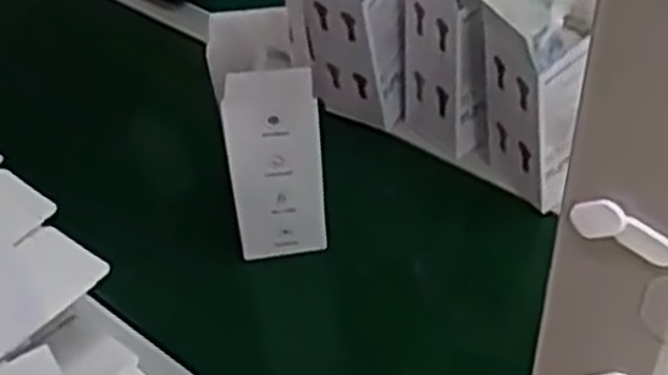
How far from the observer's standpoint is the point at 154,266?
3.739ft

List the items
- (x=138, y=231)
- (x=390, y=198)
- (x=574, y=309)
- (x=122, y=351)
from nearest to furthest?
(x=574, y=309) < (x=122, y=351) < (x=390, y=198) < (x=138, y=231)

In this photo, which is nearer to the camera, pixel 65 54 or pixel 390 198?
pixel 390 198

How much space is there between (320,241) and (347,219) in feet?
0.201

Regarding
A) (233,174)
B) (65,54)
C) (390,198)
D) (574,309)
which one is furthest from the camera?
(65,54)

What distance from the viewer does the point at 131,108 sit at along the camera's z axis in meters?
1.024

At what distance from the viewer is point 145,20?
1.006m

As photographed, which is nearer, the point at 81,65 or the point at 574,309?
the point at 574,309

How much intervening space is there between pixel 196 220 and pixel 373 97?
0.393 meters

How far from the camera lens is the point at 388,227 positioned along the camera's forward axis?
826 millimetres

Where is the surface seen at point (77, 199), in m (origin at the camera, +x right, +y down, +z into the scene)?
(-0.295, 0.014, 1.033)

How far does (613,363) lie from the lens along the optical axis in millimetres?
279

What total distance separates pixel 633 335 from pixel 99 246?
0.875 metres

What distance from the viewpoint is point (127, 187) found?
3.509 feet

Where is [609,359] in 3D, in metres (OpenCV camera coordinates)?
(0.085, 0.053, 0.280)

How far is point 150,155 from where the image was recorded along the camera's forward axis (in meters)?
1.068

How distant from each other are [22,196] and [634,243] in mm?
468

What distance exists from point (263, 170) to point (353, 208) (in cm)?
13.9

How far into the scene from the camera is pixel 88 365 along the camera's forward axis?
59.5cm

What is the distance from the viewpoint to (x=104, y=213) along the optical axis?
3.476ft

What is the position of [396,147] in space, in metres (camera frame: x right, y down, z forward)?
(0.056, -0.036, 0.815)

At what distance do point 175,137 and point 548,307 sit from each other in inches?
33.05
